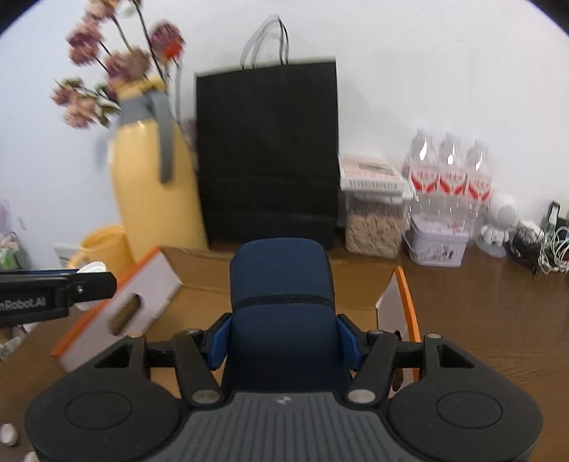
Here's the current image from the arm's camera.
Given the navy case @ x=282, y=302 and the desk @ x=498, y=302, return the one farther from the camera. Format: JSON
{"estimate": "desk"}
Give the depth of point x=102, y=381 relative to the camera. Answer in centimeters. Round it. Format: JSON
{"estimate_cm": 5}
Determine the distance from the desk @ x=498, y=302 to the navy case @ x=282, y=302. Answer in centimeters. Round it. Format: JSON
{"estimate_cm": 40}
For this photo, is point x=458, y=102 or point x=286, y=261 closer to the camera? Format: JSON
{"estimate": "point x=286, y=261"}
